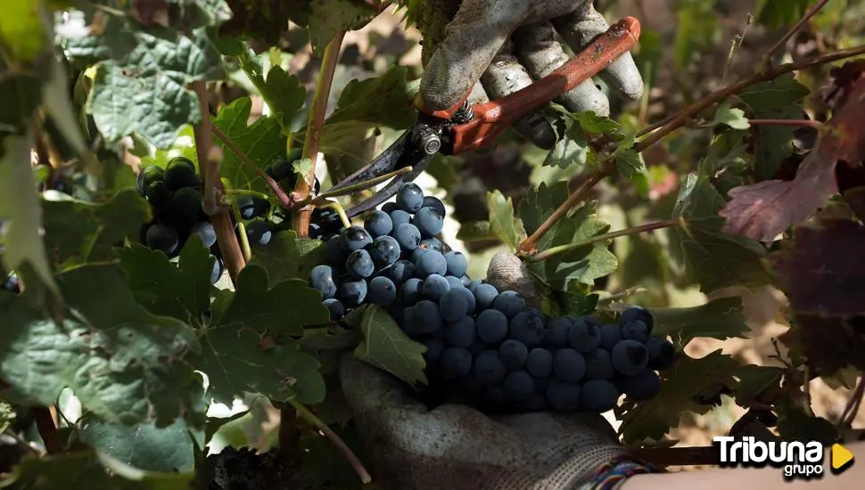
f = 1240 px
bigger one among the red shear handle @ (545, 88) and the grape cluster @ (483, 319) = grape cluster
distance from the red shear handle @ (545, 88) to the grape cluster @ (483, 319) (millimeters) = 130
